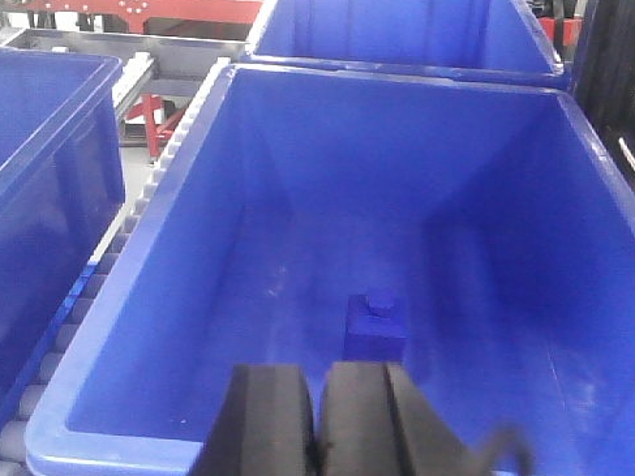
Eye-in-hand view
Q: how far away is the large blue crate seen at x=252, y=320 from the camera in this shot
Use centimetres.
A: 59.0 centimetres.
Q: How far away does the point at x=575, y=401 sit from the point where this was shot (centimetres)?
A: 50.5 centimetres.
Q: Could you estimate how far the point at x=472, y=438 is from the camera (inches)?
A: 19.4 inches.
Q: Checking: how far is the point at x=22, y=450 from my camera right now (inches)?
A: 19.2 inches.
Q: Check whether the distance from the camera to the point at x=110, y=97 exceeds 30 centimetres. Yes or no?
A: Yes.
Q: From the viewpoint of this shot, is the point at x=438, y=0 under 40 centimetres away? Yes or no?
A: No.
